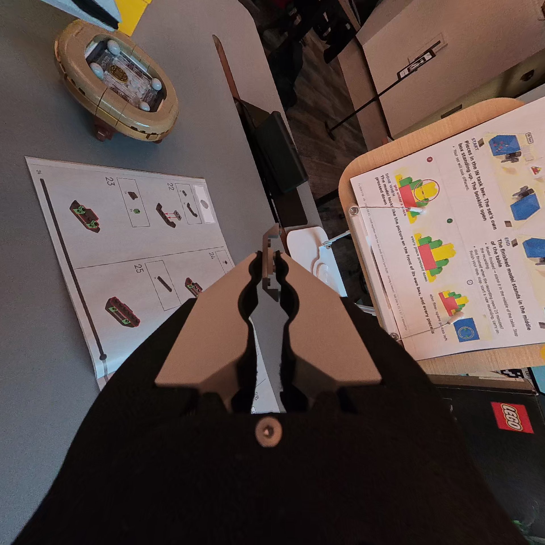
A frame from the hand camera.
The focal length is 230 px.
Is pixel x=228, y=398 more remote from the camera than pixel x=486, y=87?
1. Yes
2. No
2.
Is pixel x=172, y=48 more remote from the camera than pixel x=115, y=385?
1. Yes
2. No
1.
Is pixel x=211, y=334 more remote from the camera than pixel x=490, y=292?
1. No
2. Yes
1.
What's the distance from my viewpoint to pixel x=297, y=197?
1. 0.948 meters
2. 0.501 meters
2.
How far is pixel x=228, y=398 from pixel x=297, y=197?
1. 0.260 meters
2. 0.142 meters
3. 0.478 meters
4. 0.876 meters
3.
